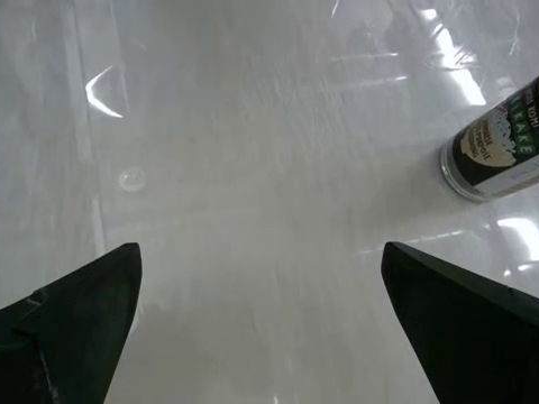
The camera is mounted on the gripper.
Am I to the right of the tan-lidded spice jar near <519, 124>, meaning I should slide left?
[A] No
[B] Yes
[A]
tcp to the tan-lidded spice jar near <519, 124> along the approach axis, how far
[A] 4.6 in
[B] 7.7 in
[A]
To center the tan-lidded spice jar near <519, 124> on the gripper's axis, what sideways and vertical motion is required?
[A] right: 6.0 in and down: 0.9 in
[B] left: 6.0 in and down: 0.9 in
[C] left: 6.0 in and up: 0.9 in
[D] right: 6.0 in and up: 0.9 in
[D]
